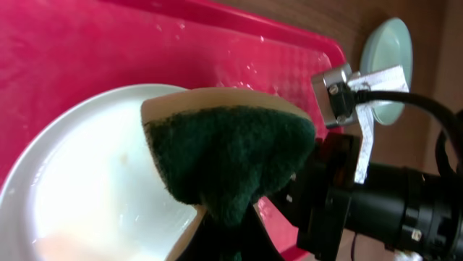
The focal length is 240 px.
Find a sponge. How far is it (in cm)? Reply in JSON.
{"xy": [230, 148], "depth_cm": 7.3}
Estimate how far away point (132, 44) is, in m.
0.175
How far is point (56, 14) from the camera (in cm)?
14.7
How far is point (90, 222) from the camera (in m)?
0.173
